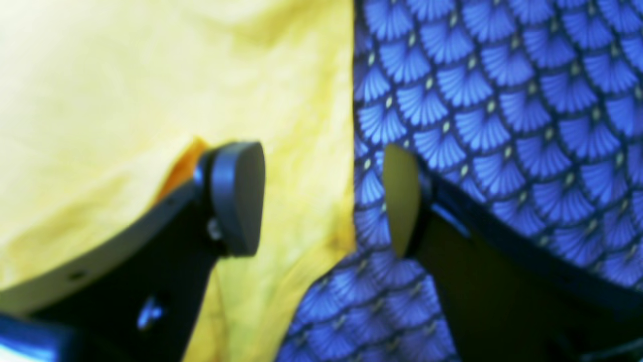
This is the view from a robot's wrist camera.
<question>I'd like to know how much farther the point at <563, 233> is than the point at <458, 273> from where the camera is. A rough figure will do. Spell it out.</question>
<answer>Nine centimetres.</answer>
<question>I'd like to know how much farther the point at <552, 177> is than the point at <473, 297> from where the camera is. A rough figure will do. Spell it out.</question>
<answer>Ten centimetres.</answer>
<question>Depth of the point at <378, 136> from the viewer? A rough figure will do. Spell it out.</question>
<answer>Seventeen centimetres.</answer>
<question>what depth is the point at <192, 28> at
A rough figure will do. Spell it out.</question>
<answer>Seventeen centimetres.</answer>
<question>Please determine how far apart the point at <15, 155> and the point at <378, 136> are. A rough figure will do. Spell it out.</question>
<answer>Twenty-three centimetres.</answer>
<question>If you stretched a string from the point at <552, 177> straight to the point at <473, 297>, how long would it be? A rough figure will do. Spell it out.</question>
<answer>Fourteen centimetres.</answer>
